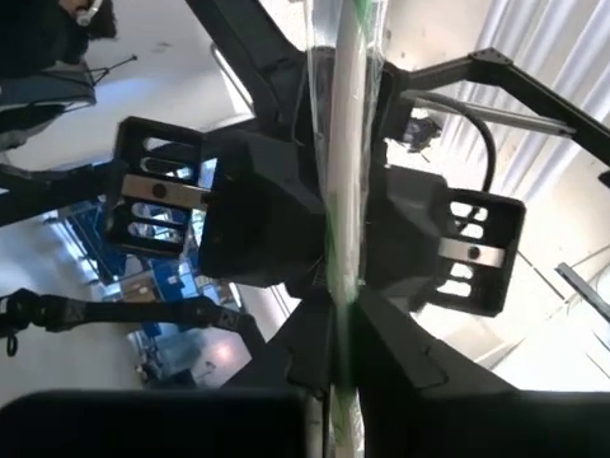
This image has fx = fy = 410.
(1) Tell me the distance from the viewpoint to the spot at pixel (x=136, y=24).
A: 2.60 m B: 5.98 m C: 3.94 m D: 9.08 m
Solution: C
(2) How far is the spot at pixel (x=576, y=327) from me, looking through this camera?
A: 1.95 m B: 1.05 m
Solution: A
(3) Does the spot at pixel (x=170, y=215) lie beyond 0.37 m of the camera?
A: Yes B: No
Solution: B
